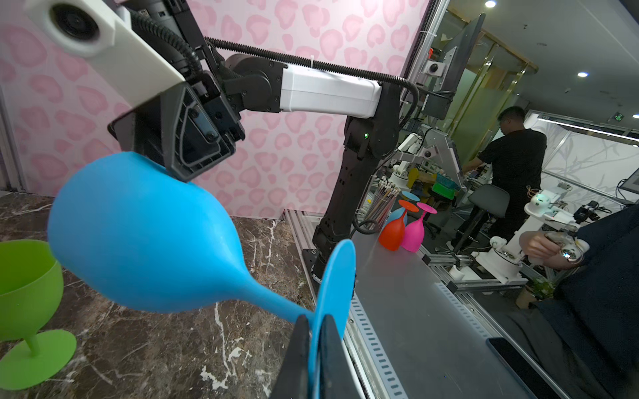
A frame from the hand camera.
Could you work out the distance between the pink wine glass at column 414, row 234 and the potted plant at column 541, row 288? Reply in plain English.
It comes to 50.6 cm.
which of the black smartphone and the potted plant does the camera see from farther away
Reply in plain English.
The potted plant is further away.
